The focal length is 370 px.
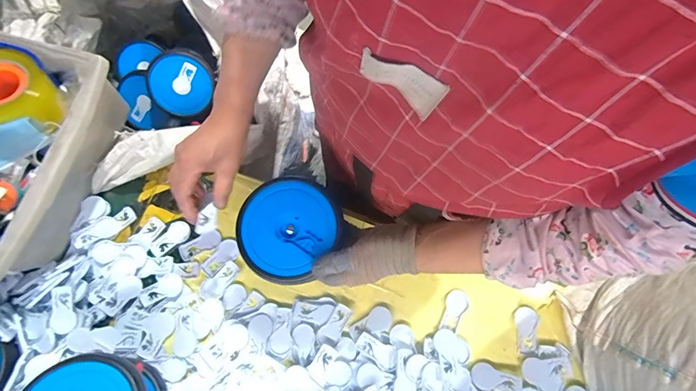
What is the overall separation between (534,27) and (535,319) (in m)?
0.476

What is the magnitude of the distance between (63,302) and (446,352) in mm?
543

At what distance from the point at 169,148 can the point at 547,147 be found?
51.7 cm

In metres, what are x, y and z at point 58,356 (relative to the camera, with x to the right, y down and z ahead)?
(-0.401, 0.223, 0.513)

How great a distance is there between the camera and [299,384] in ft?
1.669

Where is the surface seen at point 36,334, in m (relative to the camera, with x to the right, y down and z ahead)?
(-0.429, 0.191, 0.511)

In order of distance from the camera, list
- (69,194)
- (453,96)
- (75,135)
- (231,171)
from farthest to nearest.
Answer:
(69,194) > (75,135) > (231,171) > (453,96)

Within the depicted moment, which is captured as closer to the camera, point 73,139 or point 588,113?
point 588,113

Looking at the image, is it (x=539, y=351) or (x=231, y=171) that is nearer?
(x=231, y=171)

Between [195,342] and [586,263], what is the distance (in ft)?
1.624

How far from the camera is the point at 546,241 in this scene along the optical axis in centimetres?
34.9

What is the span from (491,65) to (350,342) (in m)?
0.428

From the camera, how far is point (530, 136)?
0.224 meters

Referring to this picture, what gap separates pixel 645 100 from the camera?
0.178 m

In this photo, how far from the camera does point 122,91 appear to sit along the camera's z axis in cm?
79.4

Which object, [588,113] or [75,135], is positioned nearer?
[588,113]

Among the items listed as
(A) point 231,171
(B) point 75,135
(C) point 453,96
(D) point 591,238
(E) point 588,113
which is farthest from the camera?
(B) point 75,135

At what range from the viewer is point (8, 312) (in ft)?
1.683

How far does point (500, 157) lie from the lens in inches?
9.87

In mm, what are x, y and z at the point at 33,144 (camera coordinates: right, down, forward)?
(-438, -71, 517)

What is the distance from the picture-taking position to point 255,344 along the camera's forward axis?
0.524 m

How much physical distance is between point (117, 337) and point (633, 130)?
0.635 m

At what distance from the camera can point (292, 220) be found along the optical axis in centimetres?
46.7
